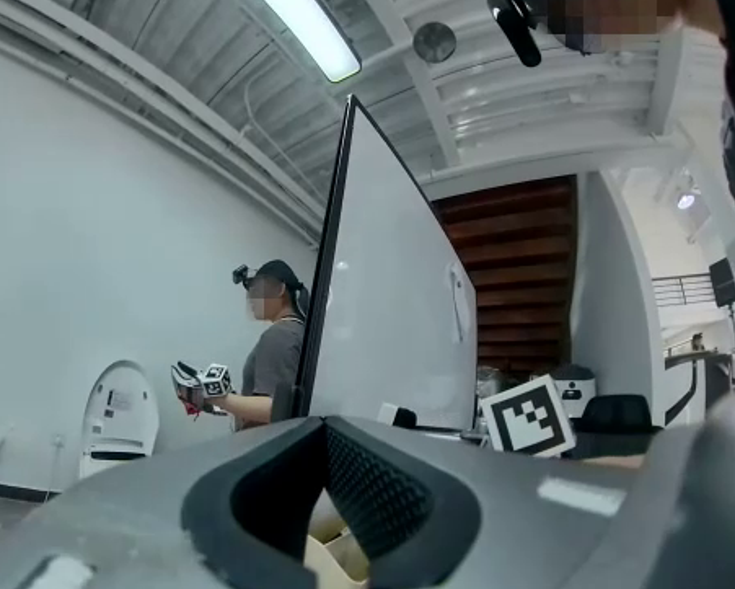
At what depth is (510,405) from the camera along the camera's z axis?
19.5 cm

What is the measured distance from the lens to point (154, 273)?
47.43 inches

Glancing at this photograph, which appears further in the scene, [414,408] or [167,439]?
[167,439]

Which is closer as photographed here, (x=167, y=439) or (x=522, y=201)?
(x=167, y=439)

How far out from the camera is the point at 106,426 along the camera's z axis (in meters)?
0.770

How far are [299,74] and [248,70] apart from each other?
13.85 inches

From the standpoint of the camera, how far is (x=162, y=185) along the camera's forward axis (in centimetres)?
127.4

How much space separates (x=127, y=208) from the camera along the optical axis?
41.88 inches

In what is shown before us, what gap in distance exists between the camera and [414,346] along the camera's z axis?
21.28 inches

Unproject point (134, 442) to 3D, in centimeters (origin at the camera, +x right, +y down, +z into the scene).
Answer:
(-123.6, 86.3, 85.9)

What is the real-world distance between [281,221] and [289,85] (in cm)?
125.7

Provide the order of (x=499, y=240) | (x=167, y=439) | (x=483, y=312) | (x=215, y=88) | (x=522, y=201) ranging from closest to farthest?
(x=167, y=439) → (x=215, y=88) → (x=522, y=201) → (x=499, y=240) → (x=483, y=312)

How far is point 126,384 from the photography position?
36.47 inches

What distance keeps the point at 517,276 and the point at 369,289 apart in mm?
2398

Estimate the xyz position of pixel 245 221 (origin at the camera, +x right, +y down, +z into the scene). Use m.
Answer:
(-1.042, -0.648, 1.900)

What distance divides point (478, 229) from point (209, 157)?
7.667ft

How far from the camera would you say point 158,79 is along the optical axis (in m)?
0.817

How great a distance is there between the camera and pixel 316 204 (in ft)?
6.710

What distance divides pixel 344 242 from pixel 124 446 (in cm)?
155.4

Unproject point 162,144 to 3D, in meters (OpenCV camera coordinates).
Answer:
(-1.496, -1.166, 1.264)

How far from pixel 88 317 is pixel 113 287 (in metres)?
0.231

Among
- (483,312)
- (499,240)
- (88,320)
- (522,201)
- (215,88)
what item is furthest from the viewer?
(483,312)
